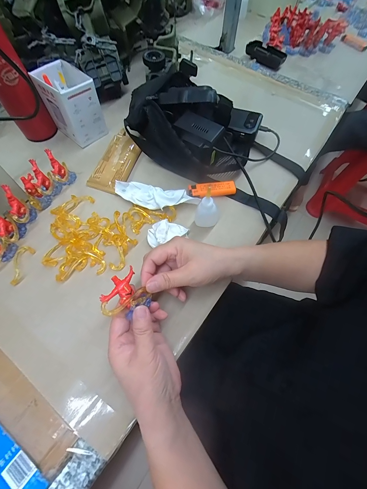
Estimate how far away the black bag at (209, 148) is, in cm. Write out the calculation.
Opposite edges: (132, 93), (286, 211)
Real size ~ 34.5 cm
Apparent size = sqrt((286 - 132)**2 + (211 - 93)**2) = 194 px
Focal length ~ 220 px
Depth = focal length * real size / apparent size = 220 * 34.5 / 194 = 39.1 cm
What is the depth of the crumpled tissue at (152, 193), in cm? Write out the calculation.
Opposite edges: (114, 190), (198, 203)
Real size ~ 13.7 cm
Apparent size = sqrt((198 - 114)**2 + (203 - 190)**2) = 85 px
Depth = focal length * real size / apparent size = 220 * 13.7 / 85 = 35.5 cm
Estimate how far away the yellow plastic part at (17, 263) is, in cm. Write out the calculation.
Opposite edges: (29, 246), (11, 284)
Real size ~ 6.1 cm
Apparent size = sqrt((29 - 11)**2 + (284 - 246)**2) = 42 px
Depth = focal length * real size / apparent size = 220 * 6.1 / 42 = 32.0 cm
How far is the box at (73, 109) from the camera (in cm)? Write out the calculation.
Opposite edges: (52, 62), (94, 142)
Real size ~ 16.9 cm
Apparent size = sqrt((94 - 52)**2 + (142 - 62)**2) = 90 px
Depth = focal length * real size / apparent size = 220 * 16.9 / 90 = 41.3 cm
